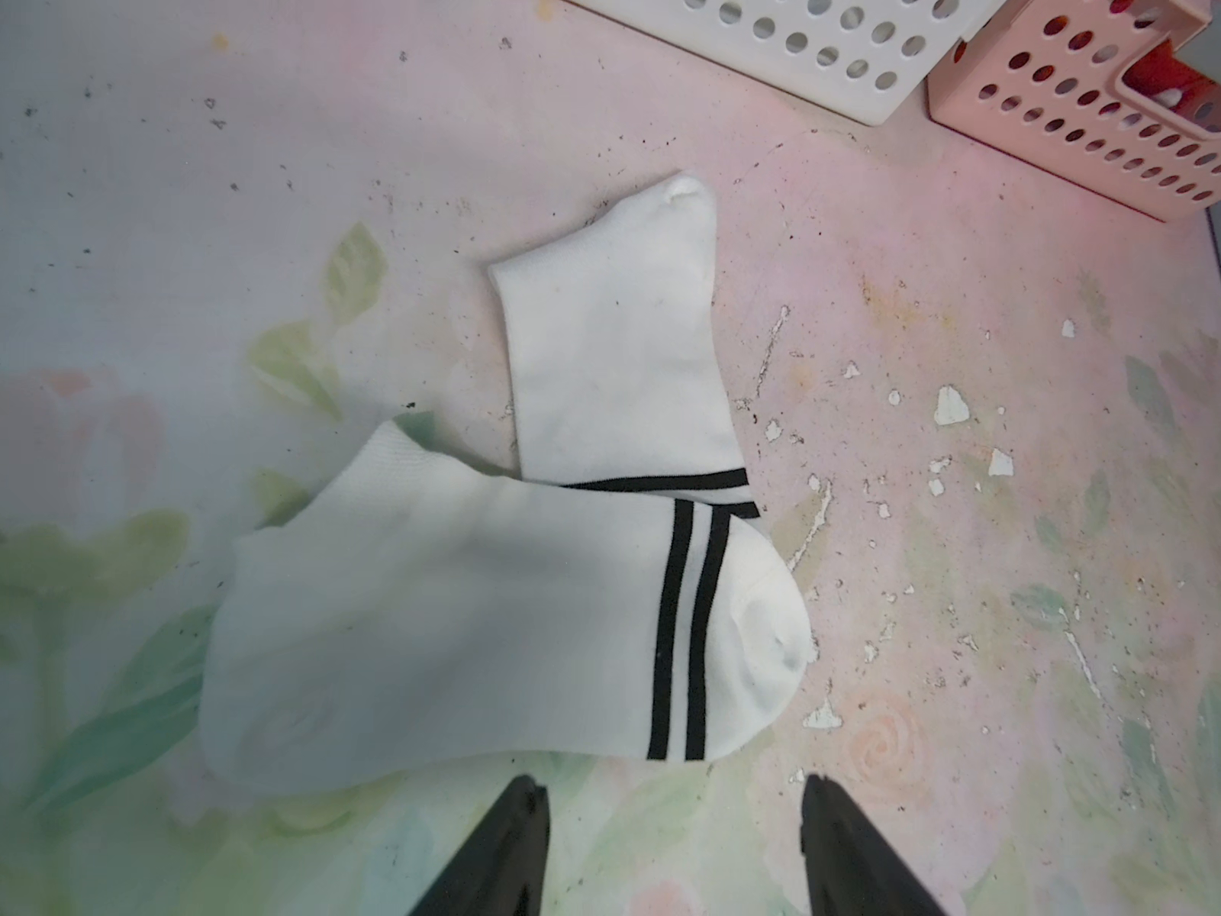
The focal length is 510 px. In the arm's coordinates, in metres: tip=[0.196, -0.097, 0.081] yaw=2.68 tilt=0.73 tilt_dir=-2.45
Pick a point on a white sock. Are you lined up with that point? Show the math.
White sock: pixel (476, 619)
Going straight down, the gripper lands at: (599, 706)
Offset right in the image ≈ -0.038 m
Offset up in the image ≈ 0.025 m
Image right, in the arm's axes = (cos(yaw), sin(yaw)) = (cos(2.68), sin(2.68)) = (-0.895, 0.445)
Image up, in the arm's axes = (-sin(yaw), cos(yaw)) = (-0.445, -0.895)
Move = offset right * image right + offset up * image up = -0.038 * (-0.895, 0.445) + 0.025 * (-0.445, -0.895) = (0.023, -0.039) m
Target = tip + move = (0.196, -0.097) + (0.023, -0.039) = (0.219, -0.136) m
Length of the move = sqrt(0.023^2 + (-0.039)^2) = 0.045 m
Lined up (within 0.02 m)? 0.045 >= 0.02, so no
